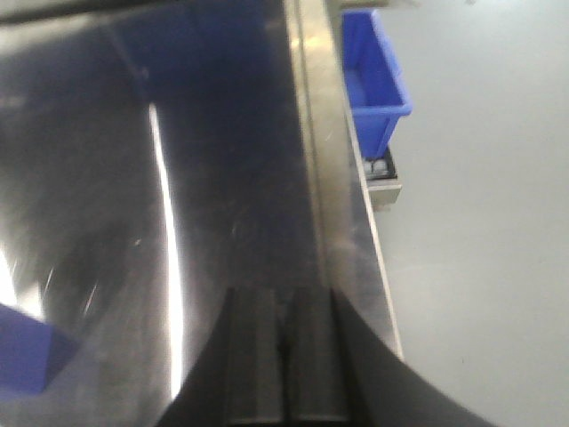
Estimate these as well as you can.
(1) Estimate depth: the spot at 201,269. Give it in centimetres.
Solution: 29.0 centimetres
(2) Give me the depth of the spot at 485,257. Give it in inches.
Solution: 42.2 inches
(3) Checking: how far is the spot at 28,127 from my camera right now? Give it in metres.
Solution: 0.392 metres
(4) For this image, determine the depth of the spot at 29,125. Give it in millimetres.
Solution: 394 millimetres
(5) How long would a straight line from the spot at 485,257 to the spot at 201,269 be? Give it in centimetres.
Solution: 95.6 centimetres
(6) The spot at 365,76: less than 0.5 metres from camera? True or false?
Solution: false
